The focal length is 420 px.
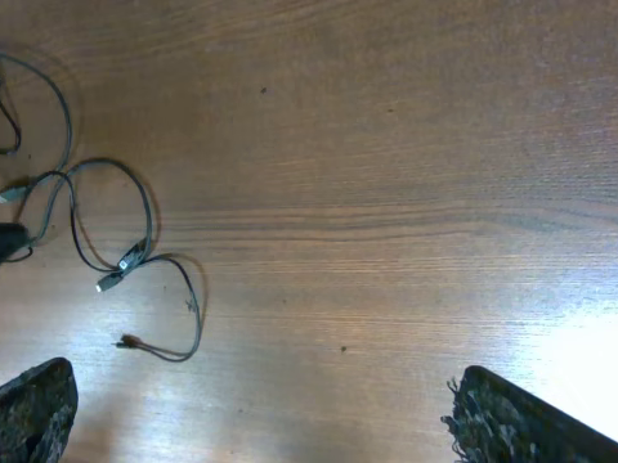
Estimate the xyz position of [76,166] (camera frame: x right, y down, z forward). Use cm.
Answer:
(-23.3, -6.5, 39.7)

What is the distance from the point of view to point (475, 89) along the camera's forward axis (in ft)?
0.978

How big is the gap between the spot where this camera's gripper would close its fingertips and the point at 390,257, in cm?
26.2

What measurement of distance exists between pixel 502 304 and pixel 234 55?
0.938 ft

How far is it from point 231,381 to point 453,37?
1.180ft

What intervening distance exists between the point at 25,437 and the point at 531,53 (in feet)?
1.079

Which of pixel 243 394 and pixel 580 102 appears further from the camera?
pixel 243 394

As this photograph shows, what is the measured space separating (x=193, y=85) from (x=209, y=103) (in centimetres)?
2.0

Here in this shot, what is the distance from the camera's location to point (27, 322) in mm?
476

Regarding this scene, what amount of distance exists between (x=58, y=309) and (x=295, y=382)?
0.940 ft

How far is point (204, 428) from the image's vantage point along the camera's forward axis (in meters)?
0.448

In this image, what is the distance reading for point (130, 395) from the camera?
1.519ft

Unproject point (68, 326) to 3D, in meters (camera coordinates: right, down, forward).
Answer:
(-0.279, 0.110, 0.460)

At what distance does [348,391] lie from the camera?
1.276 feet

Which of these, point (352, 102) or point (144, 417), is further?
point (144, 417)

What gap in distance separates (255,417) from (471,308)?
0.240 meters

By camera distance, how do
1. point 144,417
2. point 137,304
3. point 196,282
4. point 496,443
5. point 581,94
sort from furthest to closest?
point 144,417 → point 137,304 → point 196,282 → point 581,94 → point 496,443

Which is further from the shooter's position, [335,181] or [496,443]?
[335,181]

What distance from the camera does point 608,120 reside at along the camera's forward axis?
28.6 centimetres

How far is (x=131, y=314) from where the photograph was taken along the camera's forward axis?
0.430 m

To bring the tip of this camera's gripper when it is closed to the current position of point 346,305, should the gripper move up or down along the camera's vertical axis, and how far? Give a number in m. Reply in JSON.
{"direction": "down", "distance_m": 0.029}

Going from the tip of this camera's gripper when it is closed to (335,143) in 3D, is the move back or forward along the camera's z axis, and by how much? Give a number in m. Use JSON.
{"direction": "forward", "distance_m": 0.236}

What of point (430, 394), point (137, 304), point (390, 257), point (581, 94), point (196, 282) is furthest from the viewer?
point (137, 304)

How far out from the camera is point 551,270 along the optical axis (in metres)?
0.319

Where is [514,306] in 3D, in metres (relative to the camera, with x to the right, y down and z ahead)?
(0.155, 0.057, 0.332)

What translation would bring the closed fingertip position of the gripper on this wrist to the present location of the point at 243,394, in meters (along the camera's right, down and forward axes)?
(-0.058, 0.131, 0.326)

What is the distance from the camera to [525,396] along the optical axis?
80 millimetres
